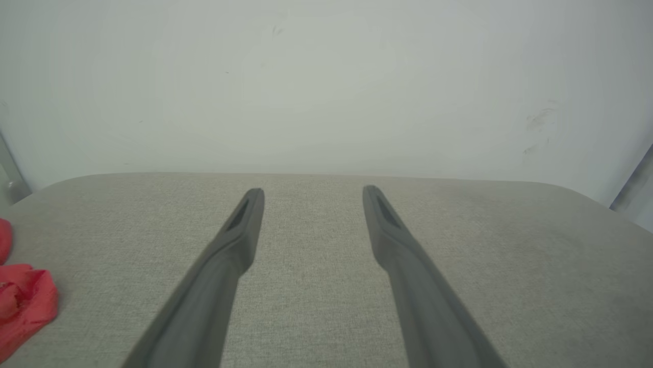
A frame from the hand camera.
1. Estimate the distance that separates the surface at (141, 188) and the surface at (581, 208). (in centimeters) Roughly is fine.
81 centimetres
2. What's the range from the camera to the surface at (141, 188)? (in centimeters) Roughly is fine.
40 centimetres
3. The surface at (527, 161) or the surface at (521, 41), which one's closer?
The surface at (521, 41)
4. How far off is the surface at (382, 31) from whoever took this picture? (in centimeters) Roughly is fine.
55 centimetres
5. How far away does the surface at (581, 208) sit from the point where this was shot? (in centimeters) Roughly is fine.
47 centimetres
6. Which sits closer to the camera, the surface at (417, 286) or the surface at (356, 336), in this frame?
The surface at (417, 286)
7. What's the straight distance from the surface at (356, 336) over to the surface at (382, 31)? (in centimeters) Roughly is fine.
58 centimetres
